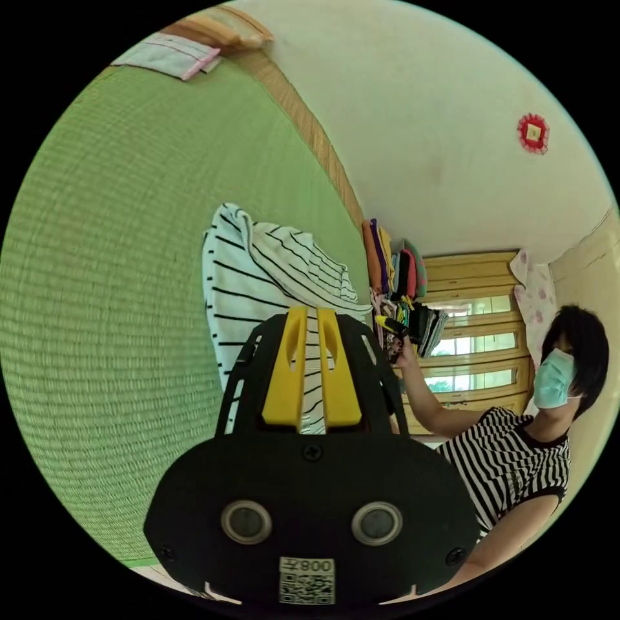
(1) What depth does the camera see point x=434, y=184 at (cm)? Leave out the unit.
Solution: 104.5
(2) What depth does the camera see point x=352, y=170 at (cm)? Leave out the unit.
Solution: 106.7
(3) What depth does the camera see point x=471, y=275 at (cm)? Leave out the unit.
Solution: 204.7
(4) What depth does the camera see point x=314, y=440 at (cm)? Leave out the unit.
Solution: 5.1
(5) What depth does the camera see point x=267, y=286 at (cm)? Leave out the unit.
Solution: 28.2
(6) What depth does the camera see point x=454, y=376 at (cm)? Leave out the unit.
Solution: 214.6
